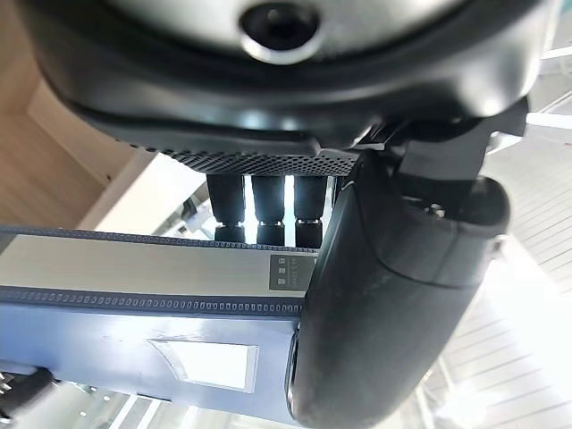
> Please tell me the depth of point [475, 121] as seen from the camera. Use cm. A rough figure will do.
~5 cm
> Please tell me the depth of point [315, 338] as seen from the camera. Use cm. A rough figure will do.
~8 cm
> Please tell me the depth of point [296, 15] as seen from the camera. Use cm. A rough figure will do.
~4 cm
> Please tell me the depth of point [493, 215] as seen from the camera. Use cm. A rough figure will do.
~5 cm
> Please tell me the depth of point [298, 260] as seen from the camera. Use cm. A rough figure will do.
~11 cm
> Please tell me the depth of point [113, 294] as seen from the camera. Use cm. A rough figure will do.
~10 cm
